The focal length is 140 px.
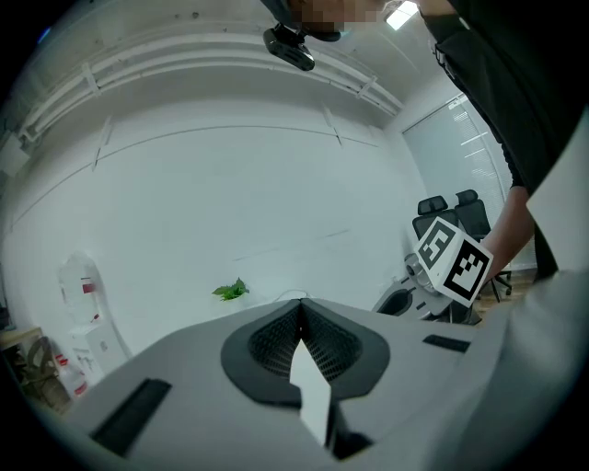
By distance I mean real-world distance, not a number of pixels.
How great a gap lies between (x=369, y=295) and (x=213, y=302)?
1.340m

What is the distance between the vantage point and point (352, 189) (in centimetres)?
132.9

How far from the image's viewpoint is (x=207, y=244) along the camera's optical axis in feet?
2.629

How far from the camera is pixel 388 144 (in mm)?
1926

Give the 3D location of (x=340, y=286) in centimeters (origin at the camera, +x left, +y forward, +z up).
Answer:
(-37.2, 110.2, -44.2)

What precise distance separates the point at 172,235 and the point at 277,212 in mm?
736

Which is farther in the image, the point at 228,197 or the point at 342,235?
the point at 342,235

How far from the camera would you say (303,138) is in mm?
1213

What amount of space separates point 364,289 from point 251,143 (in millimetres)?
1668

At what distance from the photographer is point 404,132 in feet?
5.418

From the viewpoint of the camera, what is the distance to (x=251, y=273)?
2.863ft

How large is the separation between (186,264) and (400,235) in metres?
2.230

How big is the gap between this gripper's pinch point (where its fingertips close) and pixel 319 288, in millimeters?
1006

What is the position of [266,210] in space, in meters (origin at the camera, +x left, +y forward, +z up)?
(0.212, 0.976, 0.173)

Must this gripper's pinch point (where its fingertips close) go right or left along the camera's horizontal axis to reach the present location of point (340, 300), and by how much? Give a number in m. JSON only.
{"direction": "right", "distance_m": 0.374}

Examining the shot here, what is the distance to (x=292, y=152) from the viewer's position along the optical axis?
113.9 centimetres

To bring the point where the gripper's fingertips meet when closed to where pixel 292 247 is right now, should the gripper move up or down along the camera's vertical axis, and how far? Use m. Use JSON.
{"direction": "down", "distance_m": 0.046}

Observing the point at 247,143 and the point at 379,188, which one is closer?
the point at 247,143

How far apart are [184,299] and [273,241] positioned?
2.323 ft

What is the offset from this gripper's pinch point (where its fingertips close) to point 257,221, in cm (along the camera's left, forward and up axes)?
(27.7, 83.1, 14.4)

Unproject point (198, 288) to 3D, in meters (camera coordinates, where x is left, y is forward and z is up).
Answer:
(0.612, 0.734, -0.340)

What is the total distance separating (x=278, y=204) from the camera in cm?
101.6

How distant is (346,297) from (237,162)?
142.5 centimetres

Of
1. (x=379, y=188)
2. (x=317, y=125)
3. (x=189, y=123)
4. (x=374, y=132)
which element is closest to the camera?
(x=189, y=123)

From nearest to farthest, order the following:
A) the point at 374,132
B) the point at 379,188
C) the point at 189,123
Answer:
the point at 189,123, the point at 379,188, the point at 374,132

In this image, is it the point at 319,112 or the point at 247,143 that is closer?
the point at 247,143

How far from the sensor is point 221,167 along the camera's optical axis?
896mm
